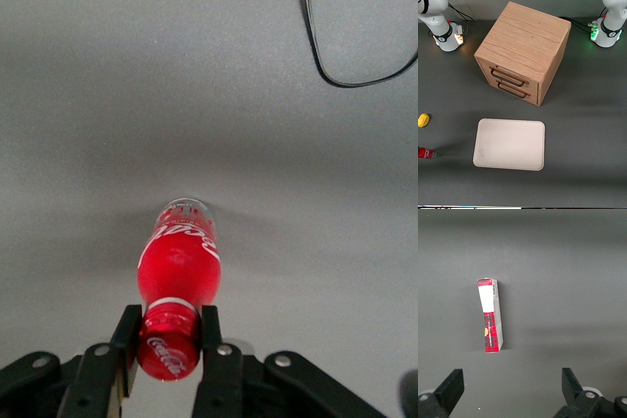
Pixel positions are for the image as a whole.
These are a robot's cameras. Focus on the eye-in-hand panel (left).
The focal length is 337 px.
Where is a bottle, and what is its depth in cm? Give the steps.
Location: (177, 266)
Opposite edges: (138, 289), (217, 289)
Size in the image = 217 − 138 = 79 px
Physical size ≈ 4.2 cm
Distance = focal length × physical size ÷ size in the image = 337 × 4.2 ÷ 79 = 17.9 cm
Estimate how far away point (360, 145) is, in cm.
29.5
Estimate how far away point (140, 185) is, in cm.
30.0
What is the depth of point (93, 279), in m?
0.32
